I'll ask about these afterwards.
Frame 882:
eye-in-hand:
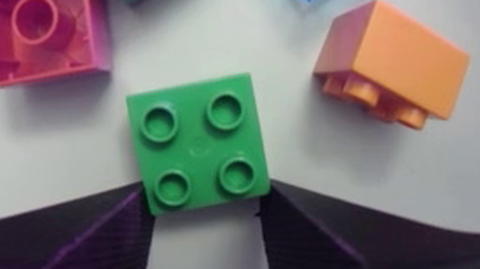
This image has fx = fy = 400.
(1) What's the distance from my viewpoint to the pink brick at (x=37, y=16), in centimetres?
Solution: 9.1 cm
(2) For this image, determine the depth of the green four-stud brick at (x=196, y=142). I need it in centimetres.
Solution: 9.8 cm
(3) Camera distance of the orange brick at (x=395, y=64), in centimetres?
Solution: 8.9 cm
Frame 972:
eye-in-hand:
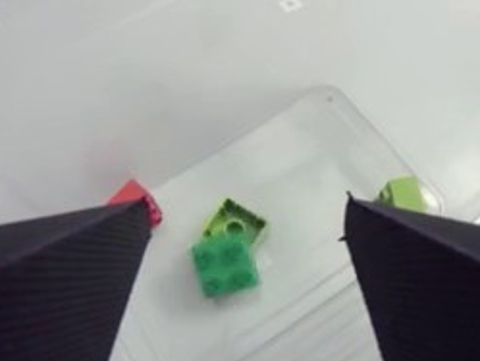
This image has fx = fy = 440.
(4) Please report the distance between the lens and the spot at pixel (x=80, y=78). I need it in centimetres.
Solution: 19.5 cm
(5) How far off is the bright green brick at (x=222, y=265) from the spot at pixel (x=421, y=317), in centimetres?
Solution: 19.2 cm
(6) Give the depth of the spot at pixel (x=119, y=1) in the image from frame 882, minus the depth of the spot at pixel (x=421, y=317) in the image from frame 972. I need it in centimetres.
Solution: 3.6 cm
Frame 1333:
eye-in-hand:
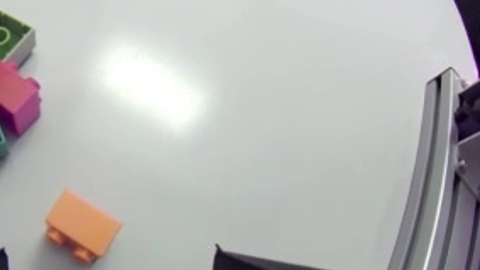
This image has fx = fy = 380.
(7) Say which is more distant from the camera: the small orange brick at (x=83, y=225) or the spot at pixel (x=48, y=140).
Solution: the spot at pixel (x=48, y=140)
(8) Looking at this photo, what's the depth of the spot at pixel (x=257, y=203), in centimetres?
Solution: 23.6 cm
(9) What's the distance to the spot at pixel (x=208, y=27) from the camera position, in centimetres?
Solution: 27.2 cm
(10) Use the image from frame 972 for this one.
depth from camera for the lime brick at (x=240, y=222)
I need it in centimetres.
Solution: 26.7 cm
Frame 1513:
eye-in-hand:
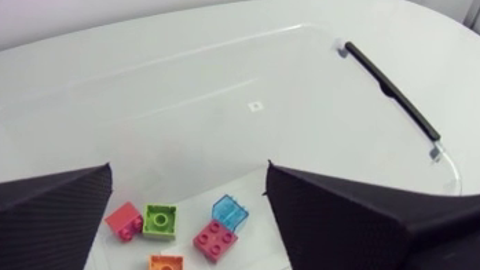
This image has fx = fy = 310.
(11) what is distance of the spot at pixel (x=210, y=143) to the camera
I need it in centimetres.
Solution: 28.6 cm
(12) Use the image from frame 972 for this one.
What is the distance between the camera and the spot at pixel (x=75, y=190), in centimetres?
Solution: 25.1 cm
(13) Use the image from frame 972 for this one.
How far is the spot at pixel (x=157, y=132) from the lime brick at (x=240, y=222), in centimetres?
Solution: 7.4 cm
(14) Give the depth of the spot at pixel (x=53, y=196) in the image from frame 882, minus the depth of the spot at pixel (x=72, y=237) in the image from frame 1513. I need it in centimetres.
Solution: 3.9 cm
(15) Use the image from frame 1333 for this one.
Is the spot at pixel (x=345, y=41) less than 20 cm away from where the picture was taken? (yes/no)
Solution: no
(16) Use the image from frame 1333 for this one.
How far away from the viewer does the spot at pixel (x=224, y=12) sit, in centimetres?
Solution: 28.4 cm
